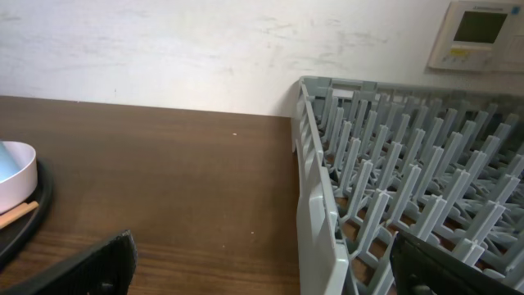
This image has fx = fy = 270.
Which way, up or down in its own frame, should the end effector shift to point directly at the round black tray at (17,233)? down
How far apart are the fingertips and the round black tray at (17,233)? approx 13.0 in
